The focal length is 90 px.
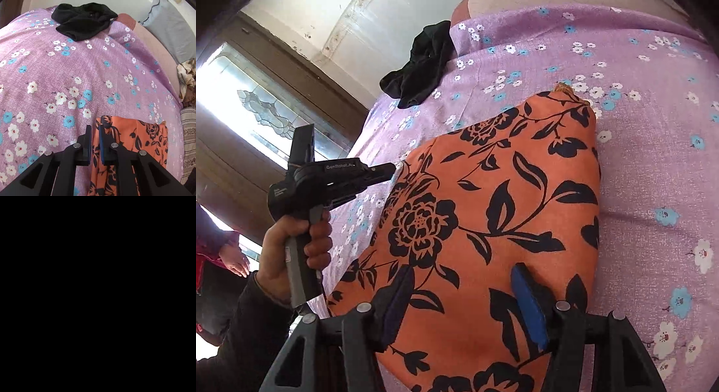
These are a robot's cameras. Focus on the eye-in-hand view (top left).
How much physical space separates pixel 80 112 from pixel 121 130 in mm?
83

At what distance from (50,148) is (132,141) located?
0.494 feet

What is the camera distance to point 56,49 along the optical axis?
8.65 inches

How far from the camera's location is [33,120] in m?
0.121

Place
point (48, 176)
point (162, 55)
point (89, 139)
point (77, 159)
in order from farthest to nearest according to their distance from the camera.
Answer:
point (162, 55) → point (89, 139) → point (77, 159) → point (48, 176)

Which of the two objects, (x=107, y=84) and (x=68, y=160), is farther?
(x=107, y=84)

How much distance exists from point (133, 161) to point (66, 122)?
0.408 ft

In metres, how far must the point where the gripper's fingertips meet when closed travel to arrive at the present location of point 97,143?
0.028

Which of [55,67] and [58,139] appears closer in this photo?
[58,139]

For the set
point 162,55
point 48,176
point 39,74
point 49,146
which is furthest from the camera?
point 162,55

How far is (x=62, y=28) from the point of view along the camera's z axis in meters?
0.240

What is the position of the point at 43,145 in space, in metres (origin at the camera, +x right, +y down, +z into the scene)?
(-0.084, 0.072, 0.112)

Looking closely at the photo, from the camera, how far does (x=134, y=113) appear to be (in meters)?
0.249

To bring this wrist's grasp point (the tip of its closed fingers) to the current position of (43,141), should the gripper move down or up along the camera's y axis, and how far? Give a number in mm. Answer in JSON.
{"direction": "down", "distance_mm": 24}

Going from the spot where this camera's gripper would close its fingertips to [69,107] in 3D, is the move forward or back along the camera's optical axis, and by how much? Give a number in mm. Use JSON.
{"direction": "forward", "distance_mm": 36}

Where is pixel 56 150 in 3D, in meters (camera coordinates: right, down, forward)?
(-0.065, 0.082, 0.119)

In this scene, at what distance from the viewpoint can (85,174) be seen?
0.378 feet

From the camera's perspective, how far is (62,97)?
0.544ft

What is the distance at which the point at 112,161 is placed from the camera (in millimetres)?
64

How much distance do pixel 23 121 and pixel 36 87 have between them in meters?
0.068

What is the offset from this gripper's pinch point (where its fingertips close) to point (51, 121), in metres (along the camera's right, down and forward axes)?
(-0.072, -0.004, 0.010)

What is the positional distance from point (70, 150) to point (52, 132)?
3.29 inches

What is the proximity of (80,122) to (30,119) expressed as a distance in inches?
3.52

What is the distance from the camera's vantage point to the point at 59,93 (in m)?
0.167

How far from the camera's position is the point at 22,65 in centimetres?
15.1

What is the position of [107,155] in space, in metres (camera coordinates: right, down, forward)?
(0.009, 0.049, 0.069)

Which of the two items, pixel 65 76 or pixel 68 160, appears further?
pixel 65 76
